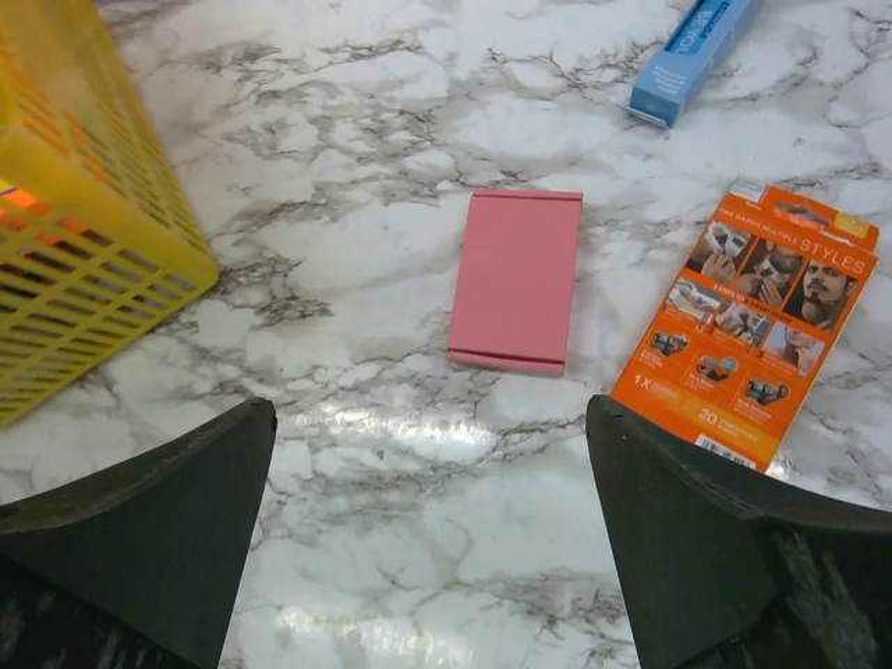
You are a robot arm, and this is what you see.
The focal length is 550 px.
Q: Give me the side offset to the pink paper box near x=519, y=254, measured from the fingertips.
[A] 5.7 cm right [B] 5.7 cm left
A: [A]
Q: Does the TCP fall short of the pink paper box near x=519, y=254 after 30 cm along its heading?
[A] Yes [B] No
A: [B]
